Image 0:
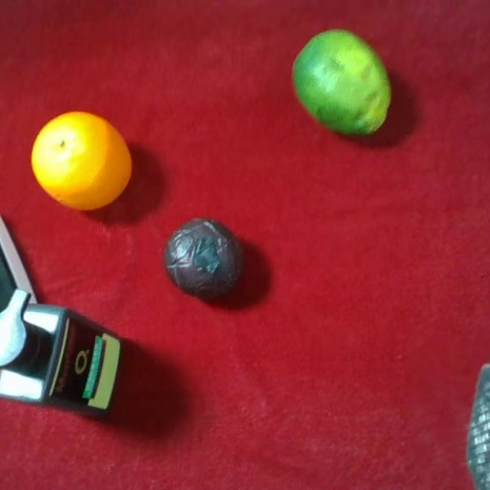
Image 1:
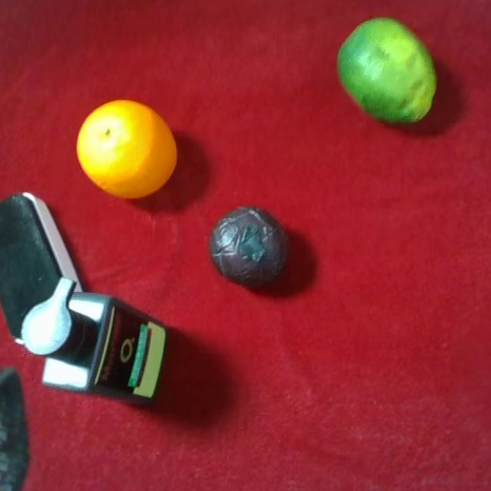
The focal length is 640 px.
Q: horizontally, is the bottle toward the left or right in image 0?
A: Left.
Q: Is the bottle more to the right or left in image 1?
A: Left.
